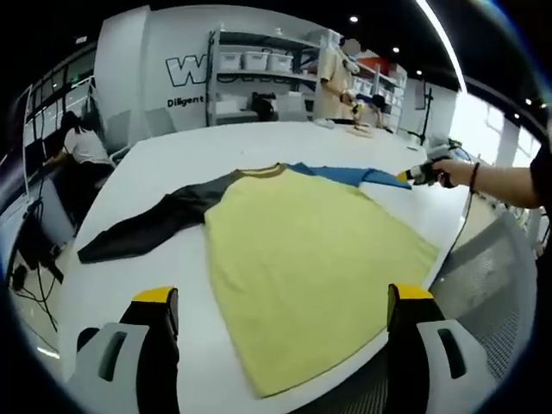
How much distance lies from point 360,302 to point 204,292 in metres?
0.186

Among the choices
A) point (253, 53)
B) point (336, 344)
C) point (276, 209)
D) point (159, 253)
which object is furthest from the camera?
point (253, 53)

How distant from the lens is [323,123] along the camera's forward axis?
1.165 metres

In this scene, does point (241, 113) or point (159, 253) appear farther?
point (241, 113)

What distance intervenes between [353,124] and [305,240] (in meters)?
1.487

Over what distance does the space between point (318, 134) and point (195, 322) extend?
0.957 metres

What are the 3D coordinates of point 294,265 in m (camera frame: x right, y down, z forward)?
(0.019, 0.076, 0.231)

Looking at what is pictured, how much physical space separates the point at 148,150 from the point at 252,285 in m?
0.774

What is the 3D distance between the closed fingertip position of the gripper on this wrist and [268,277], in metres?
0.096

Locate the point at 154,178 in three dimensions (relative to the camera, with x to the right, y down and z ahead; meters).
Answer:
(-0.341, -0.076, 0.412)

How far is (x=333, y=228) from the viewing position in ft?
0.969

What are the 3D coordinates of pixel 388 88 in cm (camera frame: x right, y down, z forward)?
(256.1, -279.1, 307.1)

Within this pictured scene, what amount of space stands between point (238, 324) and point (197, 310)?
5.0cm

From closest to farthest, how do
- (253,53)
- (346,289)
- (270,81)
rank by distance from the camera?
1. (346,289)
2. (253,53)
3. (270,81)

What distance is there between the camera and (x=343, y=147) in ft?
2.422

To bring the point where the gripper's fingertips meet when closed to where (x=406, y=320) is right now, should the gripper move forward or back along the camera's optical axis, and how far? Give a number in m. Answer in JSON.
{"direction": "back", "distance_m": 0.068}

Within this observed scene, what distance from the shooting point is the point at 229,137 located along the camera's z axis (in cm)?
76.3

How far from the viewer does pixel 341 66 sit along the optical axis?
1144 mm

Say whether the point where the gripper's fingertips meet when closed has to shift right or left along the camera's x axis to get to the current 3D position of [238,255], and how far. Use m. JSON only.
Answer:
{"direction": "left", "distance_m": 0.053}

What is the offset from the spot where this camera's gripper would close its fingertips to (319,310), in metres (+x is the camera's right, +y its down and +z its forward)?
(0.047, 0.065, 0.054)

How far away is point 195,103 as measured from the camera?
81.96 inches

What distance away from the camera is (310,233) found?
28.3 centimetres

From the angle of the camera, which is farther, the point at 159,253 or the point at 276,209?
the point at 276,209

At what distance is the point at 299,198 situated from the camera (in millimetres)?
361

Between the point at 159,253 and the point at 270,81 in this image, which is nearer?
the point at 159,253

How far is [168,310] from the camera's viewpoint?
0.224 feet

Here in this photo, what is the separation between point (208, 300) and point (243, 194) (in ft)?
0.720
